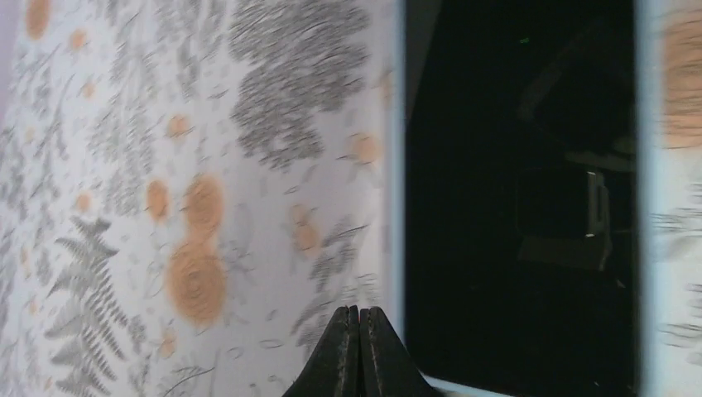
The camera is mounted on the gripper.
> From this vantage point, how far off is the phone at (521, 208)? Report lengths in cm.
Somewhere near 11.9 centimetres.
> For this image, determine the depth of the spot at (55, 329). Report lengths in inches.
It's roughly 10.3 inches from the lens.
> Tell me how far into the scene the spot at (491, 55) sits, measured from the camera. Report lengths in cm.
Estimated at 12.5 centimetres.
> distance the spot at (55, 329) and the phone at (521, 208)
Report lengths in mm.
I get 323 millimetres.
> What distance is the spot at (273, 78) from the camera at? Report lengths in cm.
Close to 17.1 centimetres.
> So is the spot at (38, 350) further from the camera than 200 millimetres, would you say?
Yes.
